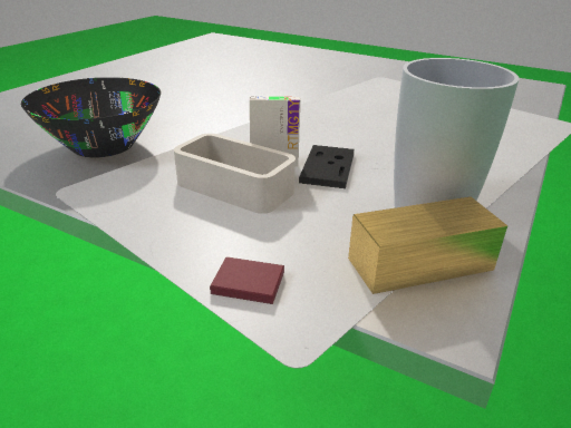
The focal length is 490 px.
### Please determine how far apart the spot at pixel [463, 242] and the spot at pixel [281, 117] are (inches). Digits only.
10.1

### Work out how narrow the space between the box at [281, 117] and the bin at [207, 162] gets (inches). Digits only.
0.7

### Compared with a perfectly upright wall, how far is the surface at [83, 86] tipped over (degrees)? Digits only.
26

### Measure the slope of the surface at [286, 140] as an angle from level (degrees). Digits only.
90

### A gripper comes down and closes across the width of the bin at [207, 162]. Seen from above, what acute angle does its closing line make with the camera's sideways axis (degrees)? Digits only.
59

